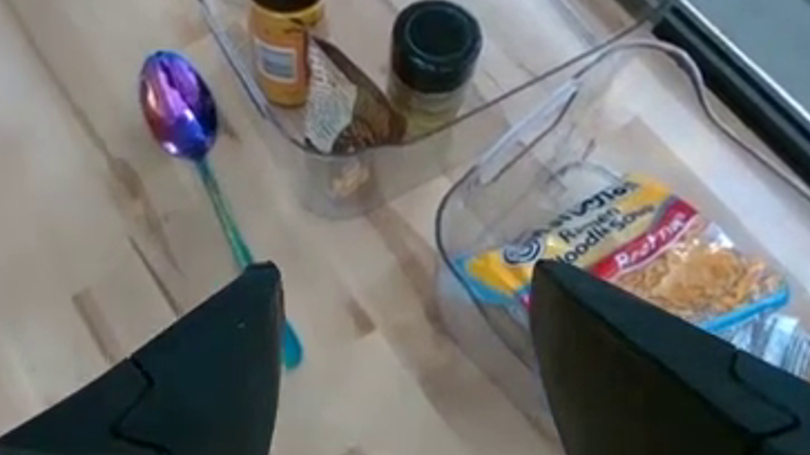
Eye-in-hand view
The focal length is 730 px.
Looking from the camera, should the label 'the packet at (x=637, y=237) is on the right of the purple spoon at (x=175, y=101)' be rejected?
Answer:
No
If you spun the picture half a turn, which of the packet at (x=637, y=237) or the purple spoon at (x=175, y=101) would sit lower in the frame?
Answer:
The purple spoon
Could the gripper sweep through the whole left half of the photo and hit the purple spoon at (x=175, y=101)?
Answer:
Yes
